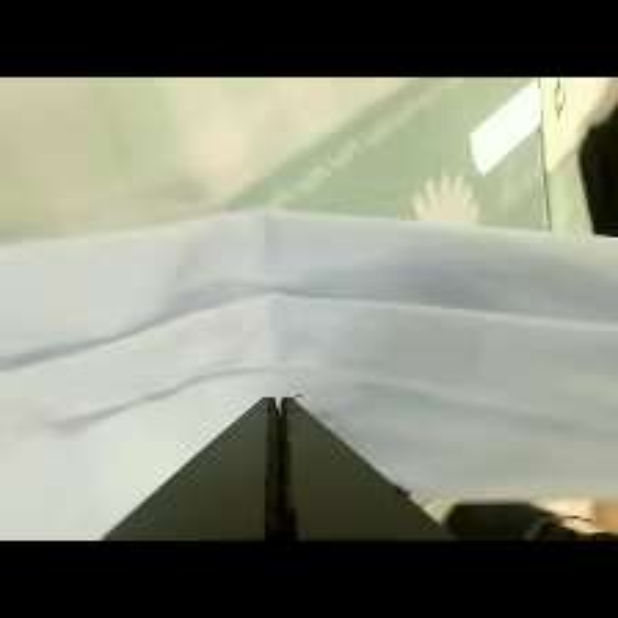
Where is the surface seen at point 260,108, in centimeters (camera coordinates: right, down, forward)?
(-1.4, -11.1, 34.9)

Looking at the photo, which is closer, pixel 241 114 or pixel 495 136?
pixel 241 114

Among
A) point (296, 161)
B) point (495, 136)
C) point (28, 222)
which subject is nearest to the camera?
point (28, 222)

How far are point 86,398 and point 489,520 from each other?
0.358 metres

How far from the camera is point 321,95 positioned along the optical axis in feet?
1.244

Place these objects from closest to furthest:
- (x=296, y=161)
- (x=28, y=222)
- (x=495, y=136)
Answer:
(x=28, y=222) → (x=296, y=161) → (x=495, y=136)

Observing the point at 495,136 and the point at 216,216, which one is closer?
the point at 216,216

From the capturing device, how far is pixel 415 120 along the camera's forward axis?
1.449 feet

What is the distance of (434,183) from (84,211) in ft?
0.878

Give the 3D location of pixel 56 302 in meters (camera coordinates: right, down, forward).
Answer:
(-0.100, -0.008, 0.287)

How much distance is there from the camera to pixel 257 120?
350 millimetres

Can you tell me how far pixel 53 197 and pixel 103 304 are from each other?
0.052 metres

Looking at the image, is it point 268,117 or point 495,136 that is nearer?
point 268,117

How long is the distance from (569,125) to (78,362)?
0.485 metres

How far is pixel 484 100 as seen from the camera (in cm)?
49.2

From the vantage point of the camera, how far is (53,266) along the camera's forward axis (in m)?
0.284

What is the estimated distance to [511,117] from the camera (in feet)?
1.714

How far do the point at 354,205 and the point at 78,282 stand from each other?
0.627ft

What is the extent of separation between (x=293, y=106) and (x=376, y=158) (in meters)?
0.079

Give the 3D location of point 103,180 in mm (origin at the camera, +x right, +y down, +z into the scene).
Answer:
(-82, -62, 295)

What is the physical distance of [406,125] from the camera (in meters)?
0.437

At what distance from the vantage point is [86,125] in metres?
0.283

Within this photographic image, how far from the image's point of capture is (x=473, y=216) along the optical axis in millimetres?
514
